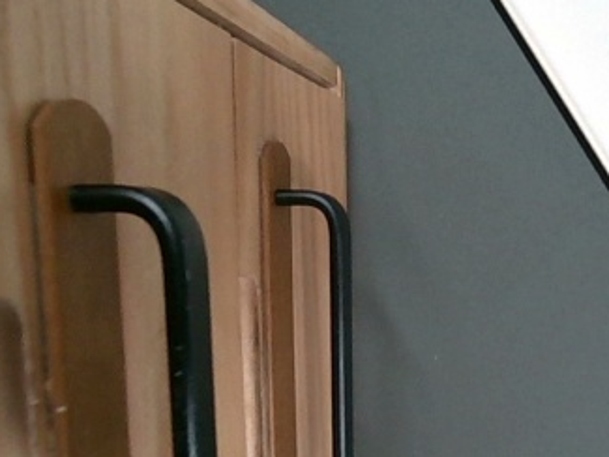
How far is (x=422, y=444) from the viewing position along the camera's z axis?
0.451 metres

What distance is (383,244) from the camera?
456 millimetres

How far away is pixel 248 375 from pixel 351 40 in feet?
0.790

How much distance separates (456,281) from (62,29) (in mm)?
297

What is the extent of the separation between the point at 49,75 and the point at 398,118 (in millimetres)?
284

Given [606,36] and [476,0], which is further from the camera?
[476,0]

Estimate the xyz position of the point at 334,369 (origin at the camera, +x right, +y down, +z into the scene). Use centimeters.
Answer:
(1.4, 6.3, 32.1)

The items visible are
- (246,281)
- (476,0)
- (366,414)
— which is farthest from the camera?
(366,414)

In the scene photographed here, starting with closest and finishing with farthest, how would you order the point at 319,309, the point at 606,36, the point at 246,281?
the point at 246,281 < the point at 319,309 < the point at 606,36

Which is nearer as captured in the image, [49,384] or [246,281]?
[49,384]

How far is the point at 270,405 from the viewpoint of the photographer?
1.049ft

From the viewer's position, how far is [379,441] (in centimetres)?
46.1

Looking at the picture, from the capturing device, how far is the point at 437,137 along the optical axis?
0.442 metres

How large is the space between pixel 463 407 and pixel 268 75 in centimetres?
23.9

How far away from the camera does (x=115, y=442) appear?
204mm

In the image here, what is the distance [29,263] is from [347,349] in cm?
17.2

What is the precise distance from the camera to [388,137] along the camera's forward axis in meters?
0.452

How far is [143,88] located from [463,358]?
281 millimetres

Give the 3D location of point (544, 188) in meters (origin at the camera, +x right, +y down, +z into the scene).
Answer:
(0.143, -0.025, 0.422)

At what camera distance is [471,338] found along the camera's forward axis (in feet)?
1.439

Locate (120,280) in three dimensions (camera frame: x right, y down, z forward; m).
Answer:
(-0.051, 0.015, 0.212)

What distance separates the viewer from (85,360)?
0.638ft

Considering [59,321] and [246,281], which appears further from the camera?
[246,281]
